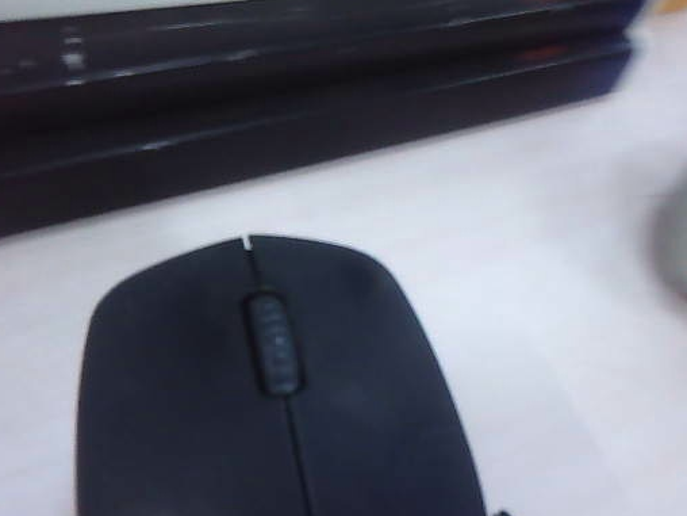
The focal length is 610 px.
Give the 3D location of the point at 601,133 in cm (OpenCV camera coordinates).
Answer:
(11.9, -5.7, 28.1)

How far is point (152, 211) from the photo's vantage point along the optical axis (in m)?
0.208

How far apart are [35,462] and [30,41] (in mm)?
112

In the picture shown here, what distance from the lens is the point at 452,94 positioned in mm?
237

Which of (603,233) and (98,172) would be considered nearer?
(98,172)

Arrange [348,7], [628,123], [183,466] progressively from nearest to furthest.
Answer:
1. [183,466]
2. [348,7]
3. [628,123]

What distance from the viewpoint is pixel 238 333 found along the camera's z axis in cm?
9.8

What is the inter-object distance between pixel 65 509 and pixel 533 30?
22.7 centimetres

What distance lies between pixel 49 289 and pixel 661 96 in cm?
28.7

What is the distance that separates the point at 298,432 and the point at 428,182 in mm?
169

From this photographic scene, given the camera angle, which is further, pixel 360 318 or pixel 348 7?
pixel 348 7

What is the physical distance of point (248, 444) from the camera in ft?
0.286

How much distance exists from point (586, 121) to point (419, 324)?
0.696 ft

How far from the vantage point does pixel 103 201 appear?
19.7cm

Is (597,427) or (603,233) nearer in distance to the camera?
(597,427)

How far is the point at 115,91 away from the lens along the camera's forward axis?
0.577 ft

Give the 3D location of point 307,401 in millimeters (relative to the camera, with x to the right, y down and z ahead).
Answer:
(-5, 22, 92)

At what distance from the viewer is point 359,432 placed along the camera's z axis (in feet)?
0.301

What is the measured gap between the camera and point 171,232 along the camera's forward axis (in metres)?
0.207

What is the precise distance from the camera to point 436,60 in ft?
0.748

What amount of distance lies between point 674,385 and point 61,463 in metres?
0.211

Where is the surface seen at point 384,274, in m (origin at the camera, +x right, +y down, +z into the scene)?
(0.008, 0.003, 0.115)

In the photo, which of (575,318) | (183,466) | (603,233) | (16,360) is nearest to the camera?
(183,466)
